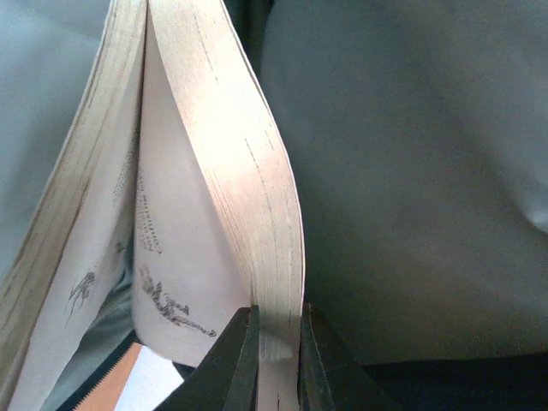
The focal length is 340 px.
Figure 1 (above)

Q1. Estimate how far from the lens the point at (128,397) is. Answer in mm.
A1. Estimated at 486mm.

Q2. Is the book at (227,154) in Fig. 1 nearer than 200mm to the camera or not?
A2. Yes.

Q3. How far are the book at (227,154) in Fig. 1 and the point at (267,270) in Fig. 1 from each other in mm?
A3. I'd say 31mm.

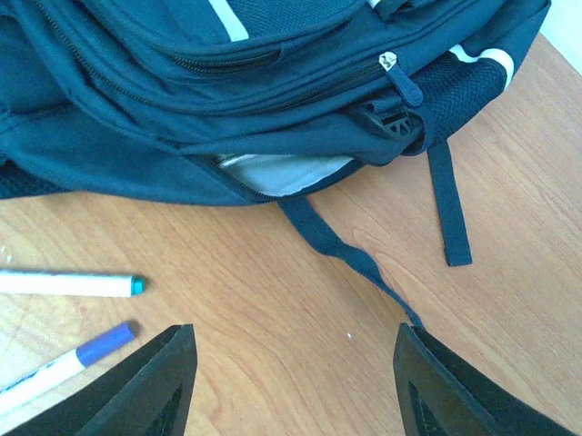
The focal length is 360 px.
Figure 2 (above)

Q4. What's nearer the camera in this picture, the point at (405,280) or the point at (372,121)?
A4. Closer: the point at (372,121)

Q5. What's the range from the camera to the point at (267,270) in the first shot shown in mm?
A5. Its depth is about 88mm.

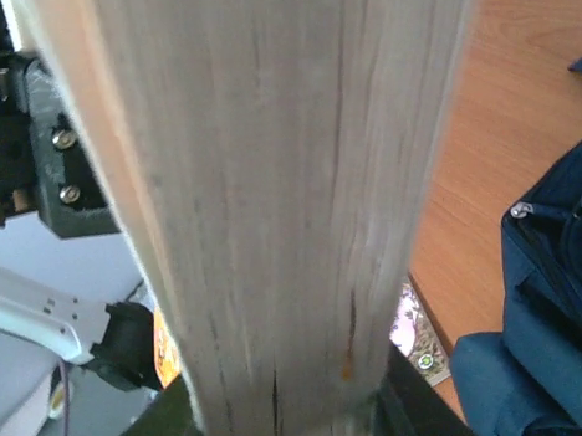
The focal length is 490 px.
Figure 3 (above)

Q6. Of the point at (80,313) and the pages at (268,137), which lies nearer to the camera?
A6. That would be the pages at (268,137).

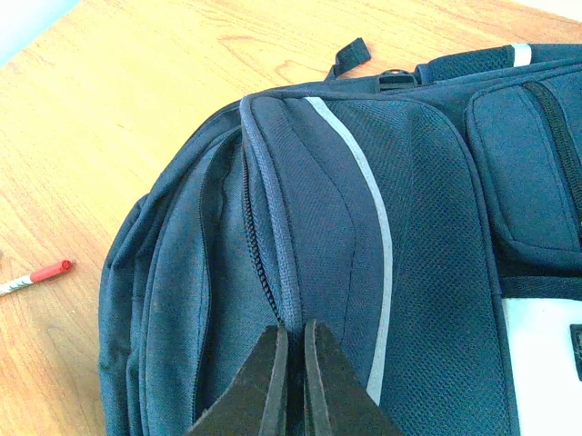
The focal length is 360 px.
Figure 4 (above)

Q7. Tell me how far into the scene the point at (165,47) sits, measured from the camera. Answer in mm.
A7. 483mm.

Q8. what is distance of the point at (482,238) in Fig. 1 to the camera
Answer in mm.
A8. It's 120mm away.

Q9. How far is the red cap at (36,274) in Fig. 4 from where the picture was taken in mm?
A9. 369mm, roughly.

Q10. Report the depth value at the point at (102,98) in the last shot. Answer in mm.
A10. 471mm from the camera.

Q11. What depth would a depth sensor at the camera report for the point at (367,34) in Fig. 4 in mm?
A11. 404mm.

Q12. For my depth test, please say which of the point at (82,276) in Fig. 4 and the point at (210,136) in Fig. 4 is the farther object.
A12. Probably the point at (82,276) in Fig. 4.

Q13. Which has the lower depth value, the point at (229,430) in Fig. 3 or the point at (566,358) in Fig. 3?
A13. Should be the point at (229,430) in Fig. 3.

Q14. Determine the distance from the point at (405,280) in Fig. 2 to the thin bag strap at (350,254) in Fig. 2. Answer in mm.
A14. Roughly 53mm in a straight line.

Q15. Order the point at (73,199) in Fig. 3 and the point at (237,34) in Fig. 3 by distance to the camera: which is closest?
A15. the point at (237,34) in Fig. 3

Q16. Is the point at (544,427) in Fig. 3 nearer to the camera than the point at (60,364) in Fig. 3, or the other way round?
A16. Closer: the point at (544,427) in Fig. 3

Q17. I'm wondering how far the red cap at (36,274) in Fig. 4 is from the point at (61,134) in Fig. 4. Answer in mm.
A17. I'd say 196mm.

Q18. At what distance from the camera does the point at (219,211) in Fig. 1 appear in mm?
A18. It's 90mm away.

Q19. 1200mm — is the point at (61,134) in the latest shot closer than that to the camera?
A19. Yes.

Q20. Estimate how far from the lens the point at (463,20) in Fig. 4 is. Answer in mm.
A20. The camera is 379mm from the point at (463,20) in Fig. 4.

